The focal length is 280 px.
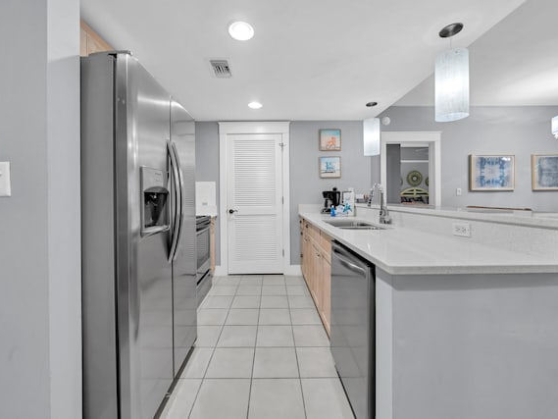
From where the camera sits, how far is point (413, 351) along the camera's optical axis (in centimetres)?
100

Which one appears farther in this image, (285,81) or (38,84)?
(285,81)

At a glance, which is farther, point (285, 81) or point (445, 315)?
point (285, 81)

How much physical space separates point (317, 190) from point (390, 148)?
2174 millimetres

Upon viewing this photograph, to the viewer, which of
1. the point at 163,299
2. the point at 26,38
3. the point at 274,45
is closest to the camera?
the point at 26,38

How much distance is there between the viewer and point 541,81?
3.62 m

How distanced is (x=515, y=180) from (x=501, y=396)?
488cm

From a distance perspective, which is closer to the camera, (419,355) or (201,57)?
(419,355)

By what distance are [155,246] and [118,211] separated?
311 mm

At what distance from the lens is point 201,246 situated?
127 inches

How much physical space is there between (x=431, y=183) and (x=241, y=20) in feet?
13.2

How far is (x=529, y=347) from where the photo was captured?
3.30 feet

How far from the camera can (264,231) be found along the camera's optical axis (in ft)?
14.3

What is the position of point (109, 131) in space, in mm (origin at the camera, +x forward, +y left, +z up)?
(1136, 700, 319)

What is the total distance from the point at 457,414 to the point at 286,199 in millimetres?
3493

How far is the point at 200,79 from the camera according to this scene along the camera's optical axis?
2.85 m

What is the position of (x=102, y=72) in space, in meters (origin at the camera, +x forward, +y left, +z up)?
(1.13, 0.73, 0.56)

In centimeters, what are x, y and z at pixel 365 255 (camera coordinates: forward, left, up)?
(121, -38, -20)

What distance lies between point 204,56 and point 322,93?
1.43m

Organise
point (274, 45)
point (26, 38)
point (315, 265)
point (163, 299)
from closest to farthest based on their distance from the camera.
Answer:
1. point (26, 38)
2. point (163, 299)
3. point (274, 45)
4. point (315, 265)

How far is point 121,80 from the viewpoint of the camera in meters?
1.13

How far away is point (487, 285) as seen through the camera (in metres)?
1.01

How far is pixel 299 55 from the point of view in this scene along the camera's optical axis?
238 centimetres
